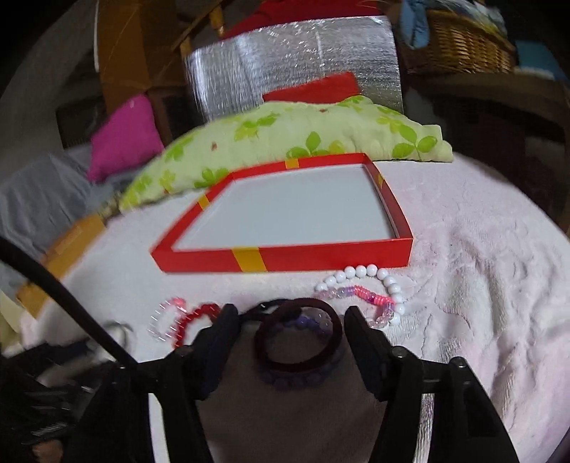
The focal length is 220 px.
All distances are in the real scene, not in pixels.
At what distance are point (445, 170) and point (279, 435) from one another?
19.13 inches

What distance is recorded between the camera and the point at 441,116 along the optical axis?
0.681 meters

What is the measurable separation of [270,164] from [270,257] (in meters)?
0.274

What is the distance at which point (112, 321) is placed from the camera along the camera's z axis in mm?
183

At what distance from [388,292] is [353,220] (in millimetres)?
103

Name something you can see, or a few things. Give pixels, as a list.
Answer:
- white bead bracelet [371, 281]
- dark maroon ring bracelet [298, 335]
- purple bead bracelet [298, 381]
- pink-purple bracelet [360, 296]

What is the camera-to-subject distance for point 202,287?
0.201m

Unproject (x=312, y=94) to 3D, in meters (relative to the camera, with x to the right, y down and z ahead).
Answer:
(0.098, -0.649, 0.736)

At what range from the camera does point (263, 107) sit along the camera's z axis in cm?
57.2

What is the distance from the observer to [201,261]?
0.667ft

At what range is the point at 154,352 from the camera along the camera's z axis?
14.9 centimetres

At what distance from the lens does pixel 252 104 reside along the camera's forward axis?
33.96 inches

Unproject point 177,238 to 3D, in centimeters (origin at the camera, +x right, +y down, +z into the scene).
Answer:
(-14.7, -1.5, 26.3)

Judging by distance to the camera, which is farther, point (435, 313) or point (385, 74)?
point (385, 74)

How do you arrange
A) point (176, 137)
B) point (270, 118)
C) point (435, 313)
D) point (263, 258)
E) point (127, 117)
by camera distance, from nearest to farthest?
point (435, 313), point (263, 258), point (270, 118), point (127, 117), point (176, 137)

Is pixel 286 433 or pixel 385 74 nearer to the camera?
pixel 286 433

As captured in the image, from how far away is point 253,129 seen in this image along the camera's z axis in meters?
0.428

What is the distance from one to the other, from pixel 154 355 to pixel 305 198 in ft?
0.854
